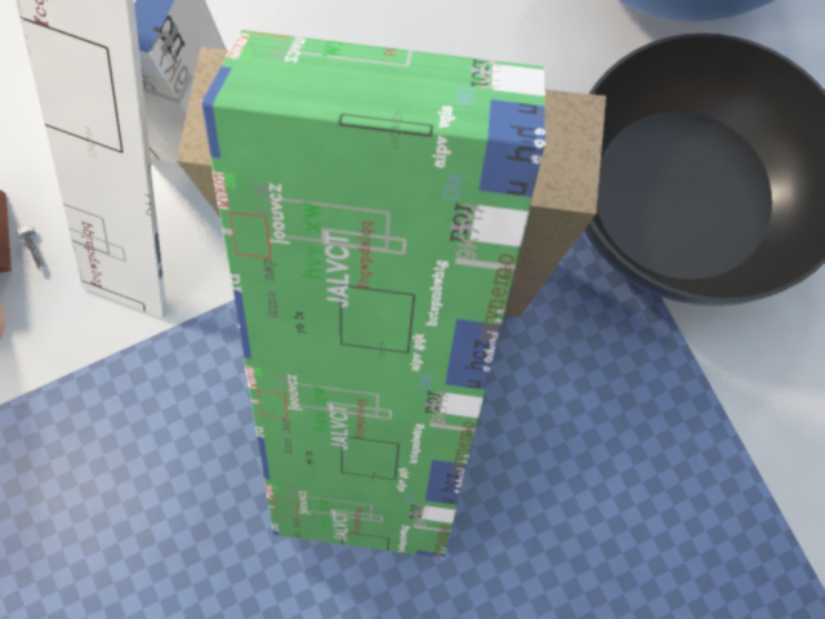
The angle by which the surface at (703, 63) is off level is 70 degrees.
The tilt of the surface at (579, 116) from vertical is 90 degrees.
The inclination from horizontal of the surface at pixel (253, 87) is 30 degrees.
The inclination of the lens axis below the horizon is 78 degrees.
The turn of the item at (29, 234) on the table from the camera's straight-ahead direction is 28 degrees.
